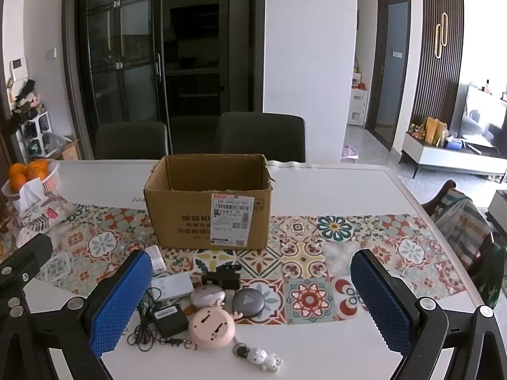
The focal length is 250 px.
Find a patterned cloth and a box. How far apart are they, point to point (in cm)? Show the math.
Patterned cloth: pixel (457, 221), depth ≈ 52.7 cm
Box: pixel (182, 183), depth ≈ 57.9 cm
Offset in the image plane ≈ 78.9 cm
Depth offset = 57.9 − 52.7 = 5.2 cm
Total distance = √(offset in the image plane² + depth offset²) = √(78.9² + 5.2²) = 79.1 cm
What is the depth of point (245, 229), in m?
0.466
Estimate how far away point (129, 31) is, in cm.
139.0
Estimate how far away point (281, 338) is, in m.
0.333
